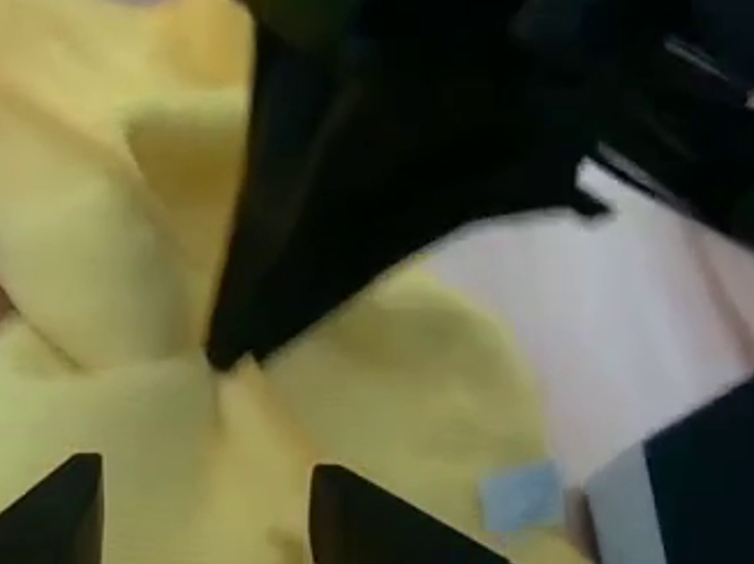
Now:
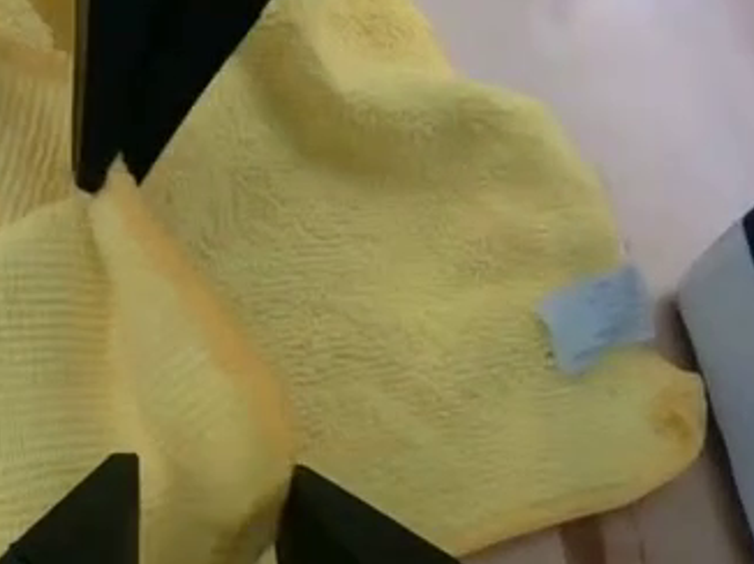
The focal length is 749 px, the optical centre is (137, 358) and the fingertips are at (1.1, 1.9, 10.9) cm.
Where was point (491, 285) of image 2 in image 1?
[447, 458]
